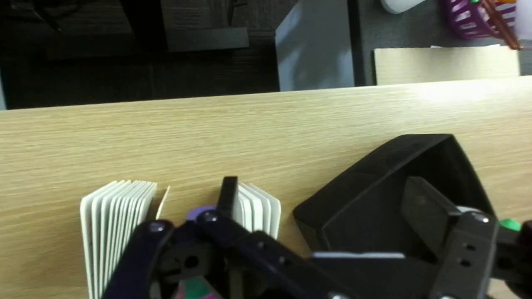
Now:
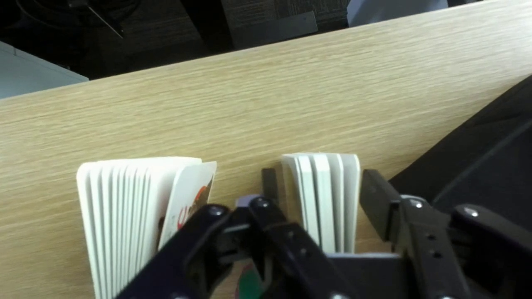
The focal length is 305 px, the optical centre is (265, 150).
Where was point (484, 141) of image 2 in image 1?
[355, 188]
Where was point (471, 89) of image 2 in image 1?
[355, 145]
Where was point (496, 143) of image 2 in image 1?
[361, 191]
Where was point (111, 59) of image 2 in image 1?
[21, 36]
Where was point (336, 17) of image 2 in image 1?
[265, 36]
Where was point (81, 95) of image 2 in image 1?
[48, 119]
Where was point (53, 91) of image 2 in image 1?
[19, 113]
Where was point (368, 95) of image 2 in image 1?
[288, 143]
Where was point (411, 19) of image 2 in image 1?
[322, 92]
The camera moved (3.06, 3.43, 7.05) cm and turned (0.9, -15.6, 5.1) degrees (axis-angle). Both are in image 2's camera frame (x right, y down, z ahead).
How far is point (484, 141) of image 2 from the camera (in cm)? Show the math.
Match in image 1: (355, 188)
Lens distortion: small
Without the rotation = (355, 188) rotated by (-0.9, 15.6, -5.1) degrees = (460, 185)
Shift in y = 185 − 141 = 44 px
Pixels from centre = 185 − 150 = 35 px
Depth = (focal length × move down − pixels from centre × move ahead) / shift = (305 × 3.43 − 35 × 7.05) / 44 = (1046.15 − 246.75) / 44 = 799.4 / 44 = 18.2 cm
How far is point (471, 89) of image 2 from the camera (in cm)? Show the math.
Match in image 1: (355, 145)
Lens distortion: small
Without the rotation = (355, 145) rotated by (-0.9, 15.6, -5.1) degrees = (455, 136)
Shift in y = 136 − 89 = 47 px
Pixels from centre = 136 − 150 = -14 px
Depth = (focal length × move down − pixels from centre × move ahead) / shift = (305 × 3.43 − (-14) × 7.05) / 47 = (1046.15 − (-98.7)) / 47 = 1144.85 / 47 = 24.4 cm
